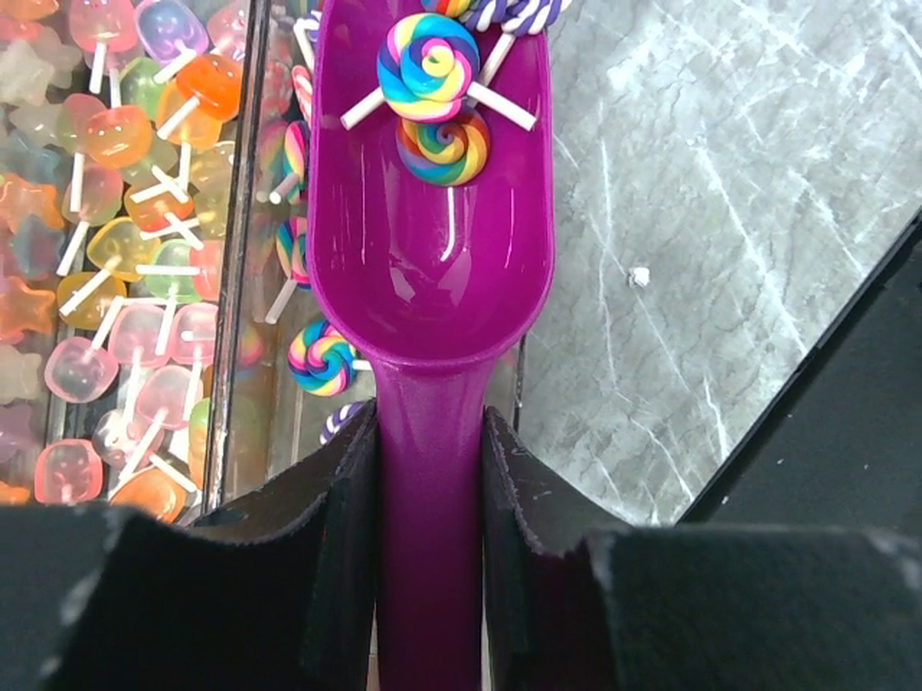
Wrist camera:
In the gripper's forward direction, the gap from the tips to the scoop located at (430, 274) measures 1.2 inches.
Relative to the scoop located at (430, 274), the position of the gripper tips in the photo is lower.
